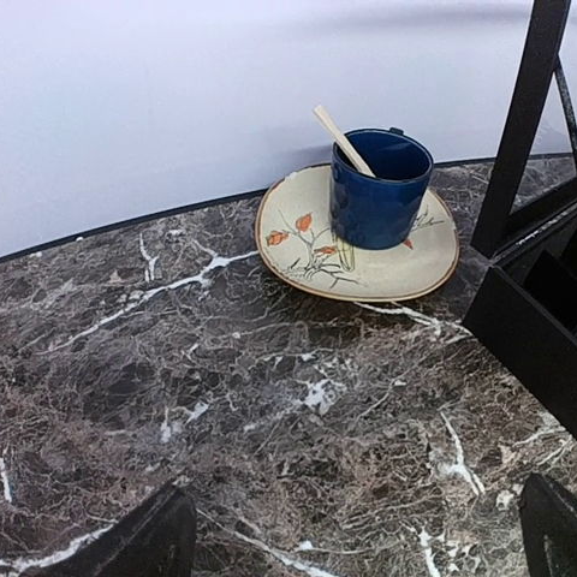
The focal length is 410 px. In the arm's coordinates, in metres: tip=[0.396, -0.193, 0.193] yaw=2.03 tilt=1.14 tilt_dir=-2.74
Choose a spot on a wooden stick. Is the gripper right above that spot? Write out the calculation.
Wooden stick: at (320, 113)
Where the gripper would land: (323, 559)
Gap right in the picture ≈ -0.019 m
Gap up in the picture ≈ 0.316 m
Picture right, in the arm's axes = (cos(yaw), sin(yaw)) = (cos(2.03), sin(2.03)) = (-0.443, 0.896)
Picture up, in the arm's axes = (-sin(yaw), cos(yaw)) = (-0.896, -0.443)
Move = gap right · picture right + gap up · picture up = -0.019 · (-0.443, 0.896) + 0.316 · (-0.896, -0.443) = (-0.275, -0.157) m
New position = tip + move = (0.396, -0.193) + (-0.275, -0.157) = (0.121, -0.350) m
Length of the move = √((-0.275)² + (-0.157)²) = 0.317 m
Lined up (within 0.02 m)? 0.317 ≥ 0.02, so no
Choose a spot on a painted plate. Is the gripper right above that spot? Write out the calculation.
Painted plate: at (299, 247)
Where the gripper would land: (323, 559)
Gap right in the picture ≈ -0.028 m
Gap up in the picture ≈ 0.265 m
Picture right, in the arm's axes = (cos(yaw), sin(yaw)) = (cos(2.03), sin(2.03)) = (-0.443, 0.896)
Picture up, in the arm's axes = (-sin(yaw), cos(yaw)) = (-0.896, -0.443)
Move = gap right · picture right + gap up · picture up = -0.028 · (-0.443, 0.896) + 0.265 · (-0.896, -0.443) = (-0.225, -0.142) m
New position = tip + move = (0.396, -0.193) + (-0.225, -0.142) = (0.171, -0.335) m
Length of the move = √((-0.225)² + (-0.142)²) = 0.266 m
Lined up (within 0.02 m)? 0.266 ≥ 0.02, so no
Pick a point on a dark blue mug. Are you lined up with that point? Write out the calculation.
Dark blue mug: at (374, 210)
Where the gripper would land: (323, 559)
Gap right in the picture ≈ 0.034 m
Gap up in the picture ≈ 0.260 m
Picture right, in the arm's axes = (cos(yaw), sin(yaw)) = (cos(2.03), sin(2.03)) = (-0.443, 0.896)
Picture up, in the arm's axes = (-sin(yaw), cos(yaw)) = (-0.896, -0.443)
Move = gap right · picture right + gap up · picture up = 0.034 · (-0.443, 0.896) + 0.260 · (-0.896, -0.443) = (-0.248, -0.085) m
New position = tip + move = (0.396, -0.193) + (-0.248, -0.085) = (0.148, -0.278) m
Length of the move = √((-0.248)² + (-0.085)²) = 0.262 m
Lined up (within 0.02 m)? 0.262 ≥ 0.02, so no
